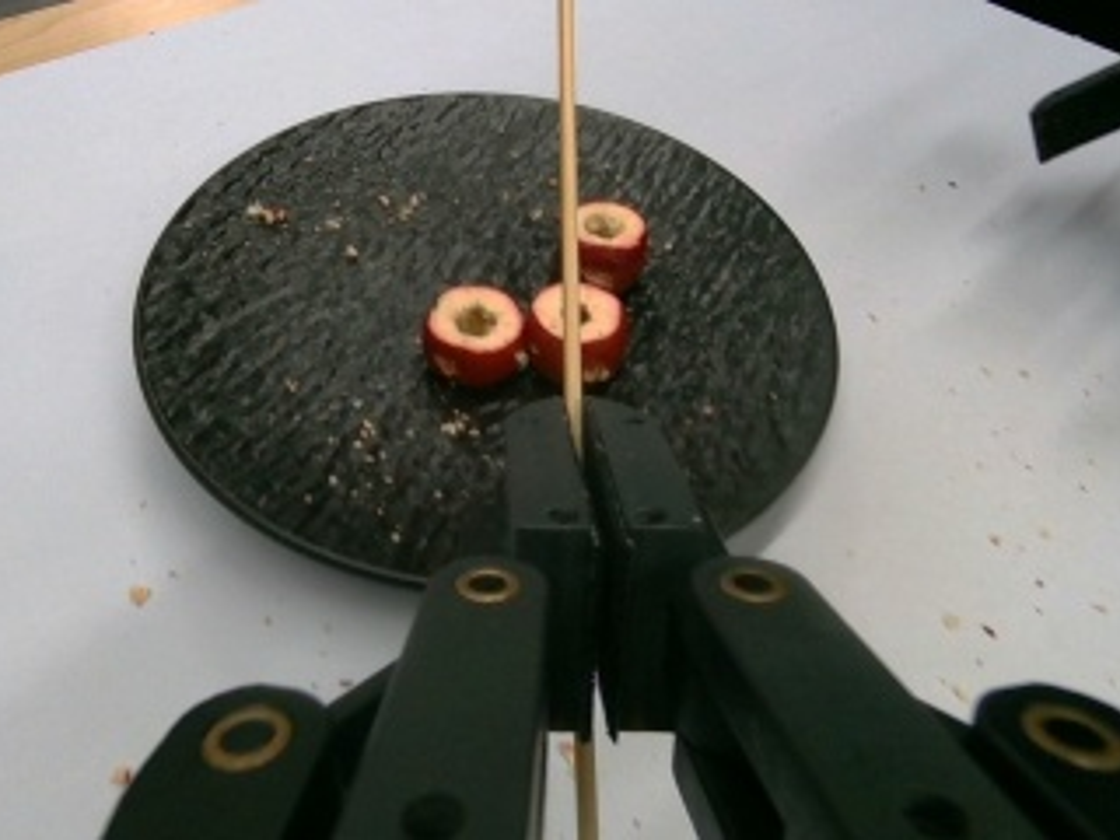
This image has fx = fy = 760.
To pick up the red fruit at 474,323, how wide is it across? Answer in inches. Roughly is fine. 1in or so.
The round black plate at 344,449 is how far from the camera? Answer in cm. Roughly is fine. Roughly 20cm.
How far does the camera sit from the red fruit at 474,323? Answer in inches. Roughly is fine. 9in.
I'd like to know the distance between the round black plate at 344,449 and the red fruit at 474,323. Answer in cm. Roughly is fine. Straight line: 5cm.
